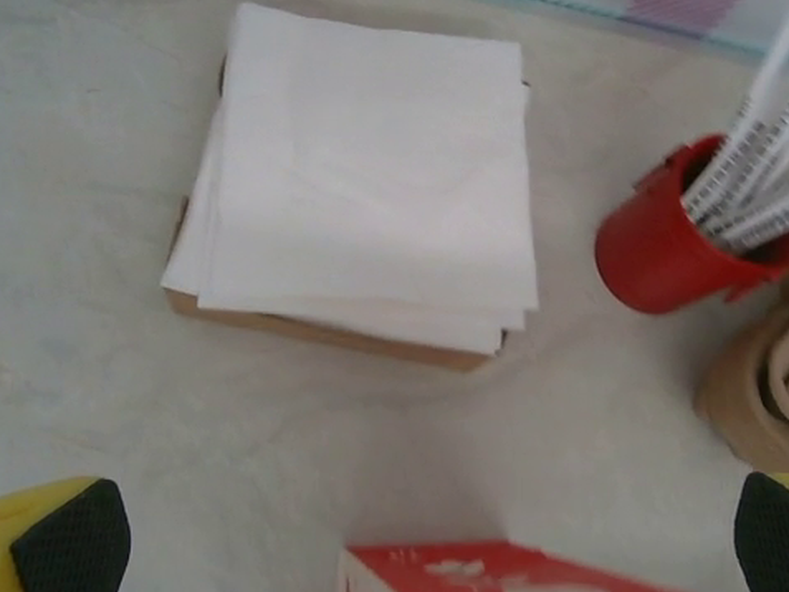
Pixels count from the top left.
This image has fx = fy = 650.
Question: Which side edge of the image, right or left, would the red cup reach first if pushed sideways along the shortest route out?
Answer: right

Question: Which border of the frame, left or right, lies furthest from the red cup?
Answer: left

